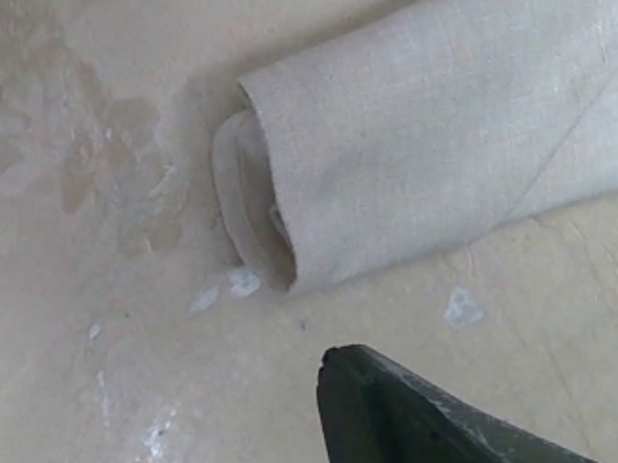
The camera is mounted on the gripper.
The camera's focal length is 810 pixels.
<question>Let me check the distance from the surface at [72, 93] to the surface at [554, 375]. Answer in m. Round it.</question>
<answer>I'd say 0.23 metres.</answer>
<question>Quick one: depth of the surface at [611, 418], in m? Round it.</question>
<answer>Roughly 0.38 metres.</answer>
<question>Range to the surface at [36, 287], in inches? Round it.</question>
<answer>Close to 11 inches.</answer>
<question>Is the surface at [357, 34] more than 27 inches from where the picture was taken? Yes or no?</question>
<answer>no</answer>
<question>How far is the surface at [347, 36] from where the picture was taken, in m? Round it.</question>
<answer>I'd estimate 0.29 metres.</answer>
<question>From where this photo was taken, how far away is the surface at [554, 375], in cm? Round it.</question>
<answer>The depth is 37 centimetres.</answer>
